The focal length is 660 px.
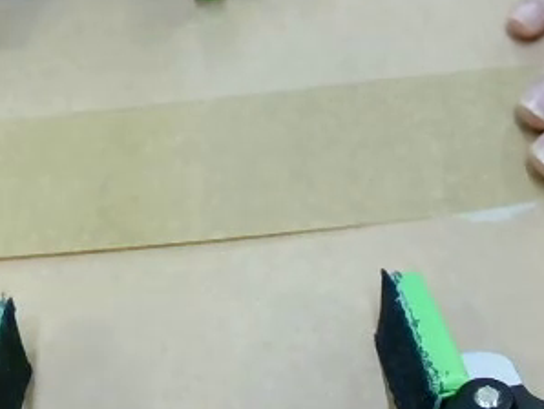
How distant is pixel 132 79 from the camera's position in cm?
19.8

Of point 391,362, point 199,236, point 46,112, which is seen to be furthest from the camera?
point 46,112

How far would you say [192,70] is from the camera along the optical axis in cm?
20.0

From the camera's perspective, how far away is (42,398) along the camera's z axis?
145 millimetres

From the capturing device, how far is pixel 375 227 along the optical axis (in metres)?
0.170

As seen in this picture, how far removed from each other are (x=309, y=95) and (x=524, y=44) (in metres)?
0.075

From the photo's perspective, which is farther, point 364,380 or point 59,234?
point 59,234

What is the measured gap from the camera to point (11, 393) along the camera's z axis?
128 millimetres

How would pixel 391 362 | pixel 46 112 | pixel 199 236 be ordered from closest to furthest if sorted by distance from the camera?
pixel 391 362 → pixel 199 236 → pixel 46 112

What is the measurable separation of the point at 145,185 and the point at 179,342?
46 mm

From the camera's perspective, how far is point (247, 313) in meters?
0.158

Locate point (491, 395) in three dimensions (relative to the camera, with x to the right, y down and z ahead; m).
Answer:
(0.035, 0.030, 0.097)

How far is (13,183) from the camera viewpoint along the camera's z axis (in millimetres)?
178

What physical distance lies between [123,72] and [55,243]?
0.202ft

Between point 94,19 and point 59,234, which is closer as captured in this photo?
point 59,234

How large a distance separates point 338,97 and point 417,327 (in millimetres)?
91

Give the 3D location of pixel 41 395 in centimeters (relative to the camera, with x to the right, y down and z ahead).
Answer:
(-5.3, 4.6, 14.5)

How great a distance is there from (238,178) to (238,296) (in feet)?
0.114

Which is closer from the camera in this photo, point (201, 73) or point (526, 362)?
point (526, 362)

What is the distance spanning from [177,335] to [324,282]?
37mm

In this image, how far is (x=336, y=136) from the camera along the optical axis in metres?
0.186

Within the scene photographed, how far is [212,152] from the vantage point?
0.183 m

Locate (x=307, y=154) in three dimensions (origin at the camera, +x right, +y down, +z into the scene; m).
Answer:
(0.010, -0.014, 0.182)
